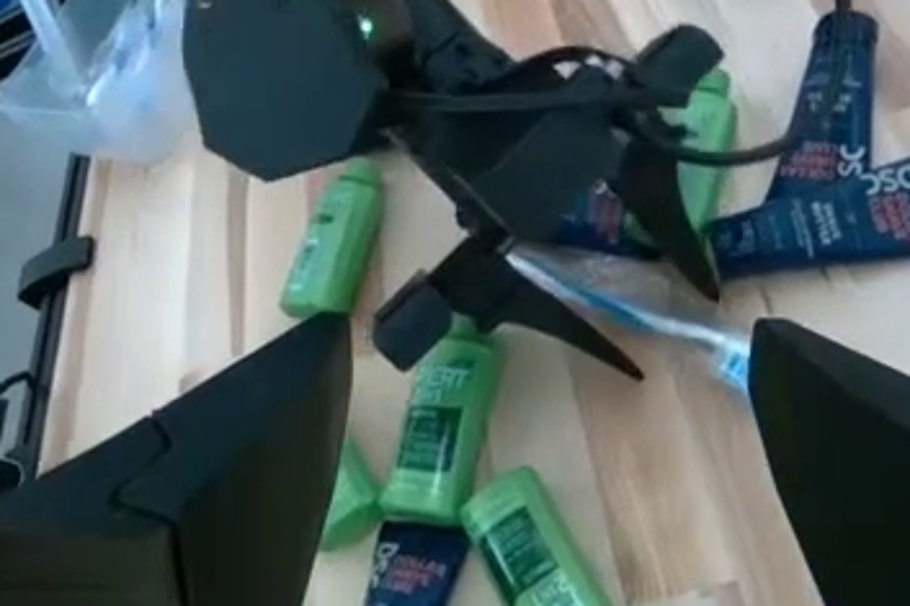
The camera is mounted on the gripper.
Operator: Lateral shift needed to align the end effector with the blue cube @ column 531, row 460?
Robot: I don't see a blue cube.
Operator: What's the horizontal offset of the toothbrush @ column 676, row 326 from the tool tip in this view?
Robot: 0.079 m right
